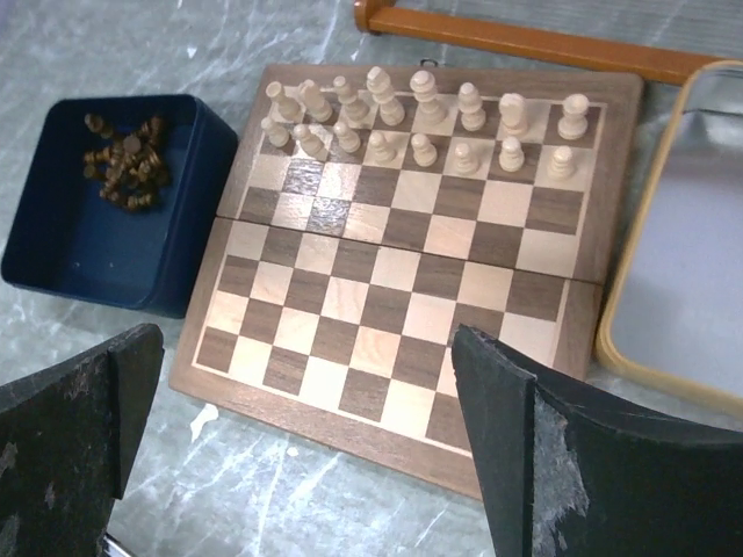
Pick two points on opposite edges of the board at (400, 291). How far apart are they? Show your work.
Physical size ~ 28.7 cm
Edges: (354, 454), (465, 68)
Size in the image = sqrt((465 - 354)**2 + (454 - 68)**2) = 402 px
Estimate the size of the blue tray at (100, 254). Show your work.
Physical size ~ 20.1 cm
Edges: (88, 301), (152, 97)
Size in the image = sqrt((152 - 88)**2 + (301 - 97)**2) = 214 px
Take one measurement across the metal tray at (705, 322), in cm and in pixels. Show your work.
Physical size ~ 18.8 cm
Edges: (702, 69), (702, 403)
Size in the image = 403 - 69 = 334 px
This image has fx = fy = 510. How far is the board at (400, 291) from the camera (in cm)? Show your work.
Depth = focal length * physical size / size in the image = 510 * 28.7 / 402 = 36.4 cm
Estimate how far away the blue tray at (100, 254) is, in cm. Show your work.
Depth = focal length * physical size / size in the image = 510 * 20.1 / 214 = 47.9 cm
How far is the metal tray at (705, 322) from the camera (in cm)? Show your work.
Depth = focal length * physical size / size in the image = 510 * 18.8 / 334 = 28.7 cm
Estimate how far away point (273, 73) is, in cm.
43.5
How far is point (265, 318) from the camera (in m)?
0.38
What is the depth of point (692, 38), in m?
0.34
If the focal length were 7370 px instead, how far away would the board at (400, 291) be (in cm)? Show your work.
Depth = focal length * physical size / size in the image = 7370 * 28.7 / 402 = 526.2 cm
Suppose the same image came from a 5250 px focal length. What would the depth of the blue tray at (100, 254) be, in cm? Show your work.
Depth = focal length * physical size / size in the image = 5250 * 20.1 / 214 = 493.1 cm
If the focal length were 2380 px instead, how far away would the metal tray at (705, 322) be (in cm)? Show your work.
Depth = focal length * physical size / size in the image = 2380 * 18.8 / 334 = 134.0 cm
